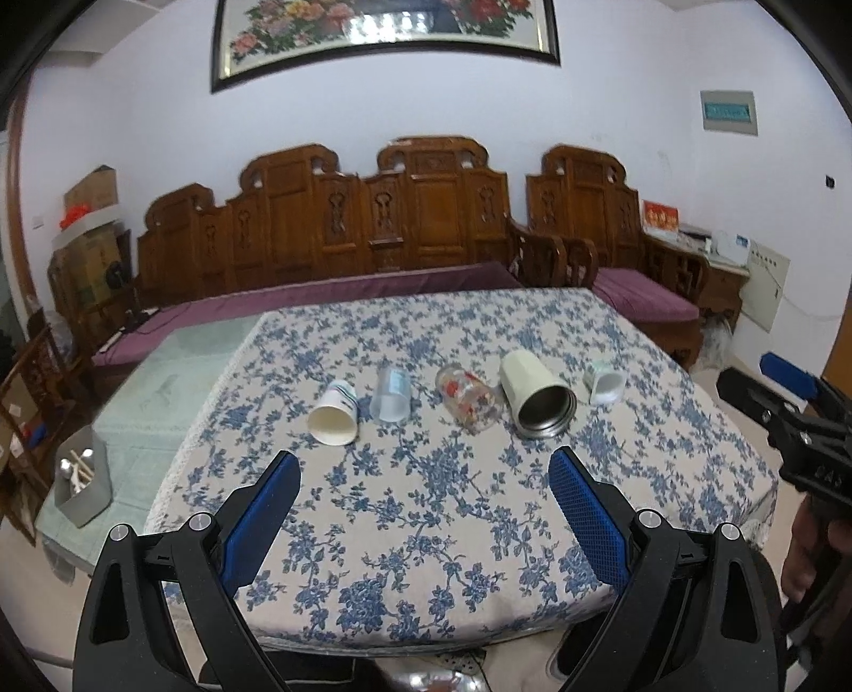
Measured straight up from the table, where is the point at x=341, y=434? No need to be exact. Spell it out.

Two centimetres.

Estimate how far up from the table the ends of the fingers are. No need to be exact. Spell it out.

Twenty-four centimetres.

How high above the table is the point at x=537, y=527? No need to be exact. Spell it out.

Zero centimetres.

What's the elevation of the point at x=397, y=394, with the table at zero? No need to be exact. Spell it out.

Five centimetres.

